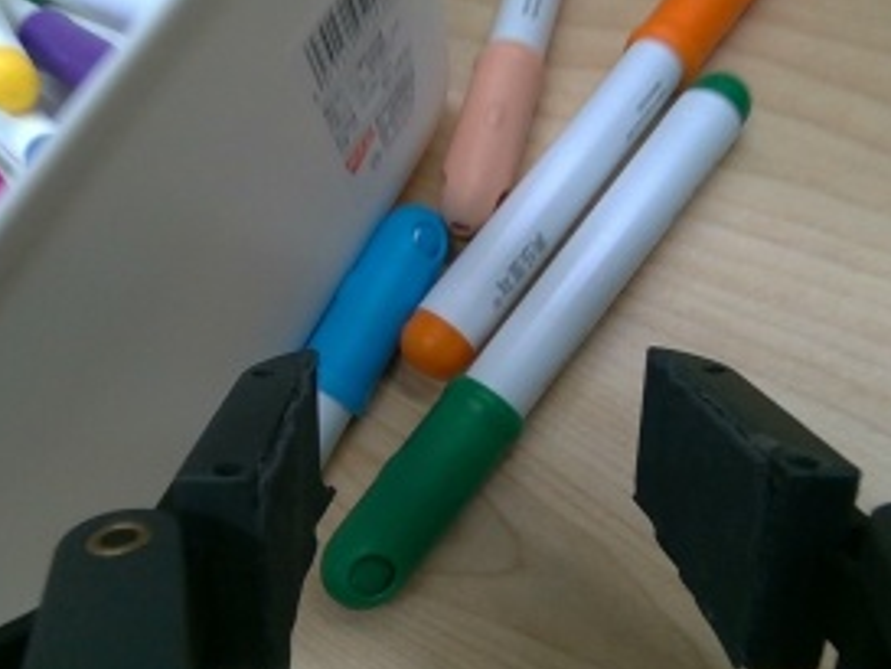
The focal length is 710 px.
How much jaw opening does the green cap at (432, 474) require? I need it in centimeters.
About 1.5 centimeters
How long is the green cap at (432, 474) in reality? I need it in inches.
About 1.8 inches
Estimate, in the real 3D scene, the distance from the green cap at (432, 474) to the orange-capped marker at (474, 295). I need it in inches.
About 1.5 inches
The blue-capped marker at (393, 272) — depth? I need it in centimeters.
About 14.8 centimeters
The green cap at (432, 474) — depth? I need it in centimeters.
About 13.1 centimeters
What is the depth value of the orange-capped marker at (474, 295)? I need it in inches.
About 5.6 inches
